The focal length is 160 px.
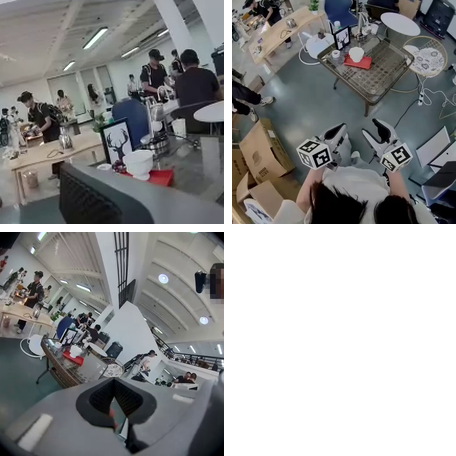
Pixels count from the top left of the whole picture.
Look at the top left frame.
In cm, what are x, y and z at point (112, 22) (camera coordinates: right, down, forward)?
(18.4, -226.9, 402.3)

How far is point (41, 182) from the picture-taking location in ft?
8.496

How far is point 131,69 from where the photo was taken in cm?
612.1

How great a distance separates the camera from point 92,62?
5.392 m

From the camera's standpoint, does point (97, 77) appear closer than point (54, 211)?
No

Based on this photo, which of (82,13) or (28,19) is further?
(82,13)

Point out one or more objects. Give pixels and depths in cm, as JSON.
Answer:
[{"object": "cup", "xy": [138, 162], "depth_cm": 59.7}]

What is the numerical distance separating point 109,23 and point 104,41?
121.7 centimetres

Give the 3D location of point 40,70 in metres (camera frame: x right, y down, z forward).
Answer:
(-2.182, -1.326, 4.641)

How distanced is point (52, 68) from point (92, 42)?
1.602 m

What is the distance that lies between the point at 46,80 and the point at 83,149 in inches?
146.54

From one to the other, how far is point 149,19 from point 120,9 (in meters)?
1.485

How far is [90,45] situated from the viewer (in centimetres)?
422.5

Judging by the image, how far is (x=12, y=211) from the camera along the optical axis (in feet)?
4.483

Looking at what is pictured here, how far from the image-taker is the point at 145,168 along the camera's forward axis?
60.6 cm

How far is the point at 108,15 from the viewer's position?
350.3 centimetres

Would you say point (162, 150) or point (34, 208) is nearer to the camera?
point (162, 150)

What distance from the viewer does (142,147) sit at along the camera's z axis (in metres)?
0.954
